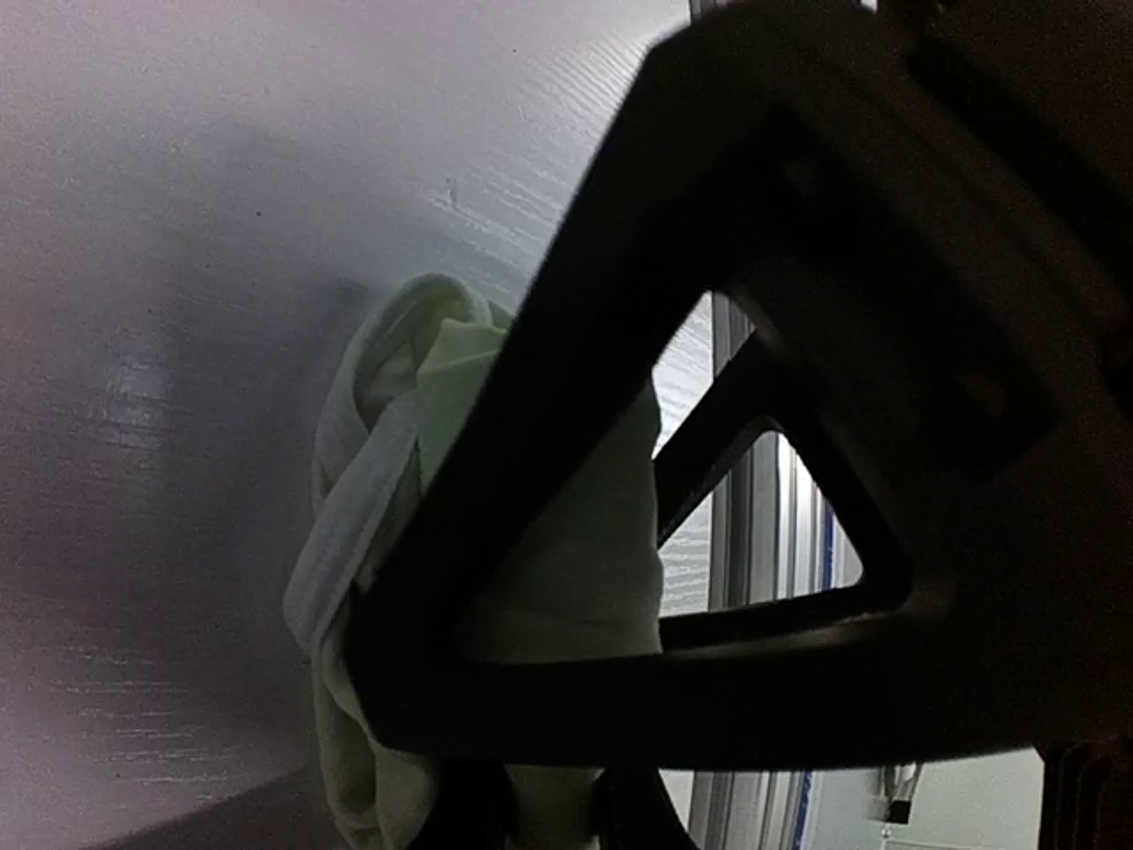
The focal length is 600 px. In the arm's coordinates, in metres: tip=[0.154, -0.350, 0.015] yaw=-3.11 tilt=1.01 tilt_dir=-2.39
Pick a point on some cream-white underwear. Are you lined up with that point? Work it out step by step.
Cream-white underwear: at (381, 464)
Where the gripper would land if lowered straight down: (489, 707)
Gap right in the picture: about -0.031 m
Gap up in the picture: about 0.043 m
Picture right, in the arm's axes = (cos(yaw), sin(yaw)) = (cos(-3.11), sin(-3.11)) = (-1.000, -0.032)
Picture up, in the arm's axes = (-sin(yaw), cos(yaw)) = (0.032, -1.000)
Move = gap right * picture right + gap up * picture up = -0.031 * (-1.000, -0.032) + 0.043 * (0.032, -1.000) = (0.032, -0.042) m
Target = tip + move = (0.154, -0.350) + (0.032, -0.042) = (0.186, -0.392) m
Length of the move = sqrt(0.032^2 + (-0.042)^2) = 0.053 m
Lined up (within 0.02 m)? 0.053 >= 0.02, so no
